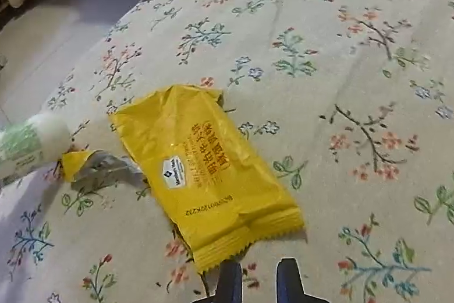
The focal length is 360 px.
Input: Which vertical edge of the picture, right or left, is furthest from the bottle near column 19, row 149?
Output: right
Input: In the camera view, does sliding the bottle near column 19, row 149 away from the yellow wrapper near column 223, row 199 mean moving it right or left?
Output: left
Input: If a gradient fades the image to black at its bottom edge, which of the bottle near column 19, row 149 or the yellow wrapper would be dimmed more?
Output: the yellow wrapper
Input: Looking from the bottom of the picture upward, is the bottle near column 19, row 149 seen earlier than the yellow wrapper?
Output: no
